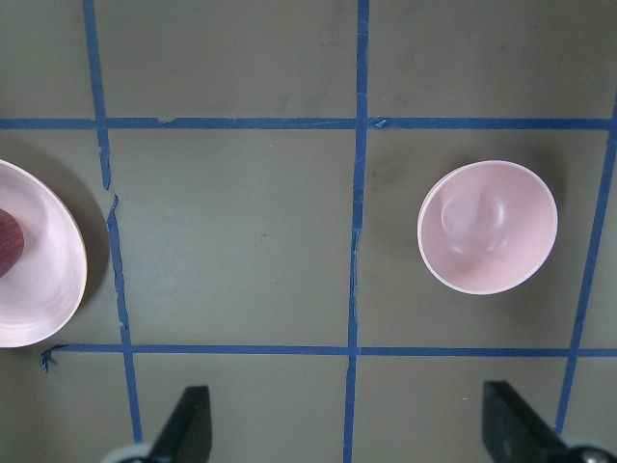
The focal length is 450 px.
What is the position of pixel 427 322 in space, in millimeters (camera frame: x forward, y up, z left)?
(466, -93, -123)

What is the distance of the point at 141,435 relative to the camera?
511mm

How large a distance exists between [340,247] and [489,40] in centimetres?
22.8

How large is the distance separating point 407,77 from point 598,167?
20.1cm

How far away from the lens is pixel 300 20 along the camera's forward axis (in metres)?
0.388

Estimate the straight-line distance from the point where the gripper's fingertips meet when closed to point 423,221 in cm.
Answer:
25.9

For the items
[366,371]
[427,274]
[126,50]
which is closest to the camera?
[126,50]

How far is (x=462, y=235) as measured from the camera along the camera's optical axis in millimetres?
435

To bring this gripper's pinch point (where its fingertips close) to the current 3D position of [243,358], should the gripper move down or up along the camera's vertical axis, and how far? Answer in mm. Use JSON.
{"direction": "down", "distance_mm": 77}

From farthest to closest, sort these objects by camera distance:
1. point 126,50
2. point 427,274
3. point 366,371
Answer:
point 366,371 → point 427,274 → point 126,50

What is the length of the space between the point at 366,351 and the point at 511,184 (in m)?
0.221

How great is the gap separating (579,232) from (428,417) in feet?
0.825

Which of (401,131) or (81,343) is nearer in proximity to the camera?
(401,131)

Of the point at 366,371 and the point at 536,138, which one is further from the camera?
the point at 366,371

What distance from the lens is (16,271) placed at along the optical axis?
45.1cm

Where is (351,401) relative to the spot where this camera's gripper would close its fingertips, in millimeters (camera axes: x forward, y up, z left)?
(333, -128, -34)

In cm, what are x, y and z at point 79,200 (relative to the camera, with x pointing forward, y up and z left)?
(43.5, 3.2, 22.4)

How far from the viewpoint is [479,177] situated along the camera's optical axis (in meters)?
0.410

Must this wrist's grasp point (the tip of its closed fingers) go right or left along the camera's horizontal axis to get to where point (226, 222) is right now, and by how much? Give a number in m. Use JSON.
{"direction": "left", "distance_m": 0.094}

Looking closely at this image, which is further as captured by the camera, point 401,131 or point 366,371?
point 366,371

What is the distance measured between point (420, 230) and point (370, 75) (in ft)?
0.475

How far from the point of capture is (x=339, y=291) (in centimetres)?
45.8

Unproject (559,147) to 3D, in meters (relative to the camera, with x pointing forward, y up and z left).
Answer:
(0.415, 0.080, -0.232)

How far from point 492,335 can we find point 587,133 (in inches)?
8.55

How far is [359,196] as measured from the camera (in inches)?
16.94

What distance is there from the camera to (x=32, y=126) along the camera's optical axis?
41.6 cm

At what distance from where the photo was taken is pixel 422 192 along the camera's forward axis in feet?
1.409
